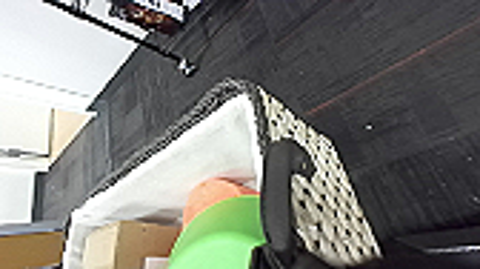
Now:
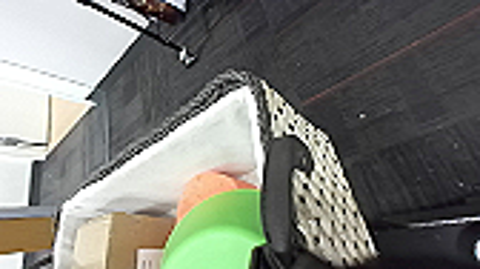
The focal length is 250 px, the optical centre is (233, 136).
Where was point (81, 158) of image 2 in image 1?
[83, 169]
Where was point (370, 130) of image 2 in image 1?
[377, 141]
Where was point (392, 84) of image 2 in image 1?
[399, 94]
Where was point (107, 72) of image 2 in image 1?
[107, 82]
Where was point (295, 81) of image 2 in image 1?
[299, 90]
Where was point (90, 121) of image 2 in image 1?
[90, 132]
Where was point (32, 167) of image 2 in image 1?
[35, 178]
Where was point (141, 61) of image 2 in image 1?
[141, 71]
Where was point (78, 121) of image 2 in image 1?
[78, 133]
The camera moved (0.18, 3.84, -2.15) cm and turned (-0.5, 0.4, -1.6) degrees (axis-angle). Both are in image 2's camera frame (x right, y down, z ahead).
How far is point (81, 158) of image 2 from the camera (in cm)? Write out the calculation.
Same point in image 1: (83, 169)
Lens distortion: small
Without the rotation = (83, 169) rotated by (0.5, -0.4, 1.6) degrees = (80, 163)
Shift in y = 163 − 158 = 5 px, too small to triangulate
Estimated depth ≈ 218.8 cm
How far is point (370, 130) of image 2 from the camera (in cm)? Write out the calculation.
Same point in image 1: (377, 141)
Lens distortion: small
Without the rotation = (377, 141) rotated by (0.5, -0.4, 1.6) degrees = (374, 143)
Shift in y = 143 − 130 = 13 px
Pixels from centre = 143 − 136 = 7 px
Depth = (focal length × move down − pixels from centre × move ahead) ÷ shift = (250 × 3.84 − 7 × (-2.15)) ÷ 13 = (960 − (-15.05)) ÷ 13 = 975.05 ÷ 13 = 75.0 cm
